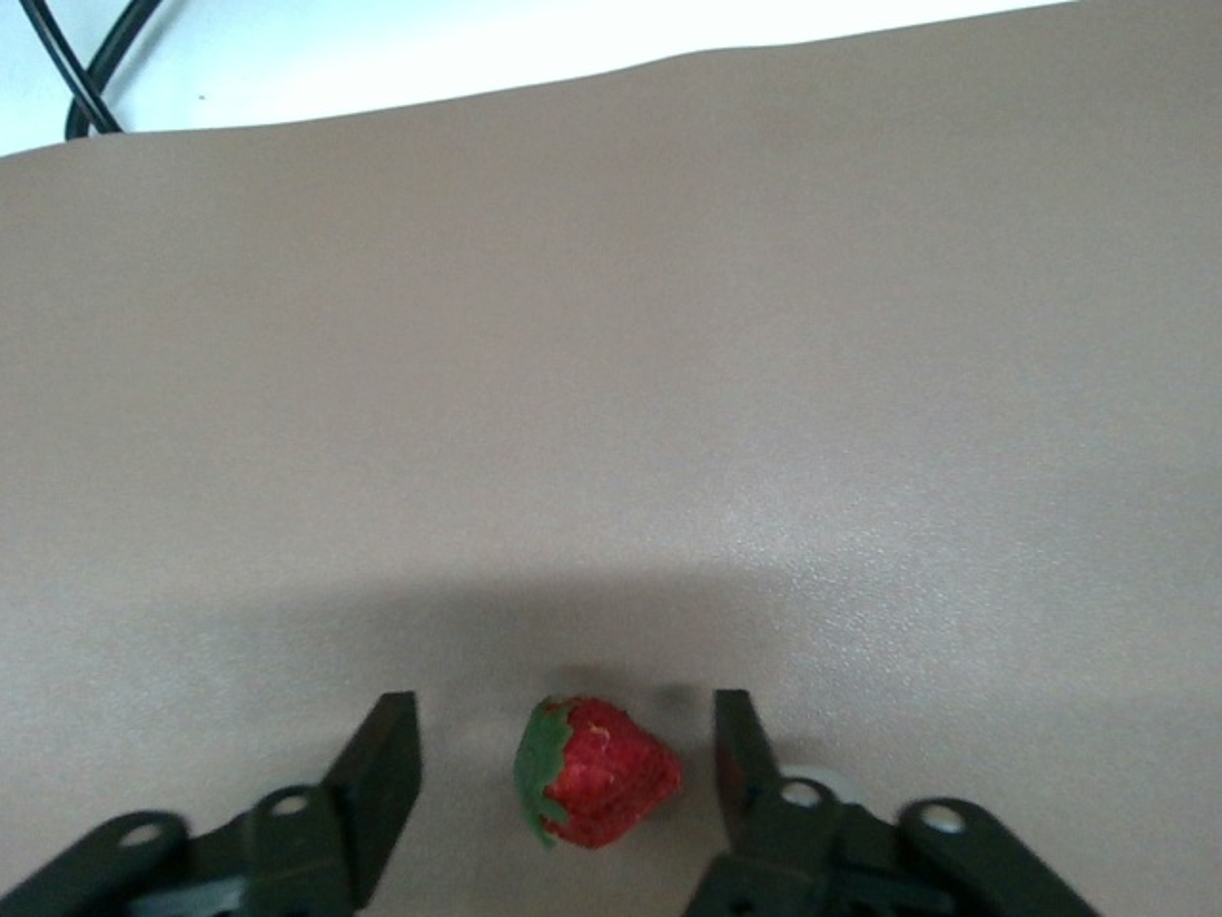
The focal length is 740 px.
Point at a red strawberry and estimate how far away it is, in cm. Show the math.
Position in the image: (592, 772)
Opposite edges: (534, 709), (632, 826)
Span in pixels = √((632 − 534)² + (826 − 709)²) = 153 px
True span ≈ 3.2 cm
Depth = focal length × true span / span in pixels = 740 × 3.2 / 153 = 15.5 cm
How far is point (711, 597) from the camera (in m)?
0.179
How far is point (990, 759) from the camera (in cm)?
16.6
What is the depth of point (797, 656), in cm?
17.4
